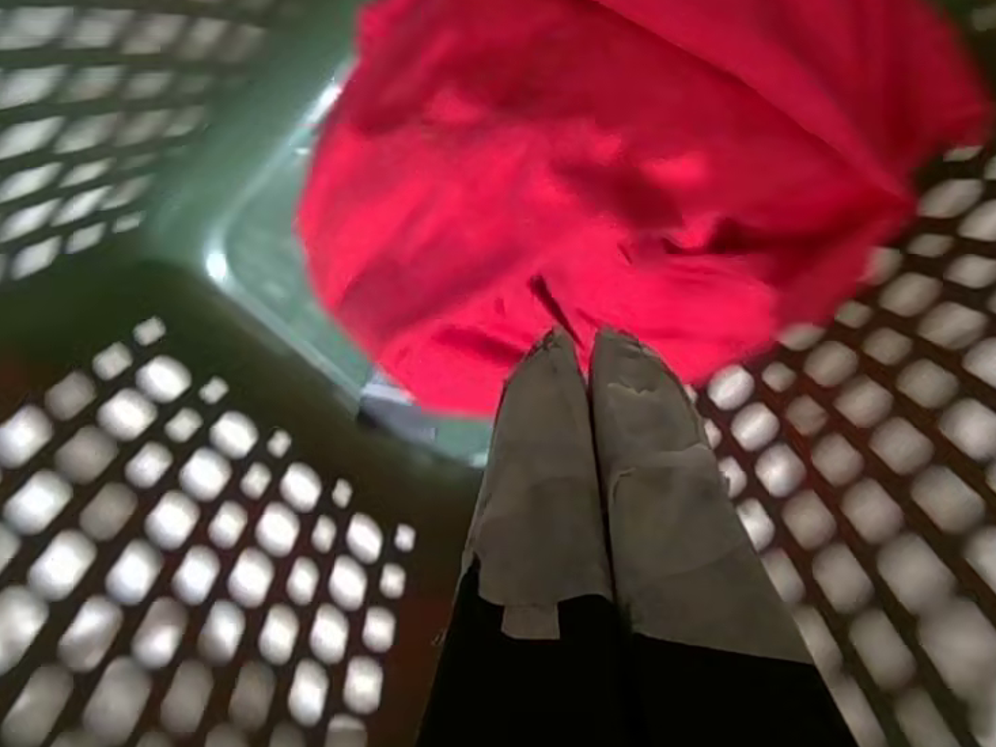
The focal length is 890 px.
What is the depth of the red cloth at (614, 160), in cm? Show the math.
True span ≈ 23.8 cm
Edges: (314, 160), (924, 160)
Span in pixels = 924 − 314 = 610 px
Depth = focal length × true span ÷ span in pixels = 890 × 23.8 ÷ 610 = 34.7 cm
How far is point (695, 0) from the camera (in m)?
0.319
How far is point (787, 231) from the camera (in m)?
0.346
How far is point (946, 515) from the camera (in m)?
0.270
